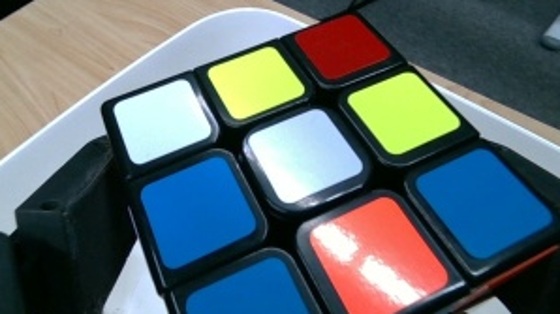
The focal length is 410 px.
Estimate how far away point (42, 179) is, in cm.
18.5
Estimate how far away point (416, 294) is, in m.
0.062
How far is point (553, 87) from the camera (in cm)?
116.0
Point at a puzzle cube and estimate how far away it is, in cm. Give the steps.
Location: (327, 188)
Endpoints: (149, 267), (482, 138)
Apparent size = √((482 - 149)² + (267 - 138)²) = 357 px
Physical size ≈ 6.5 cm
Distance from the camera = focal length × physical size / apparent size = 410 × 6.5 / 357 = 7.5 cm
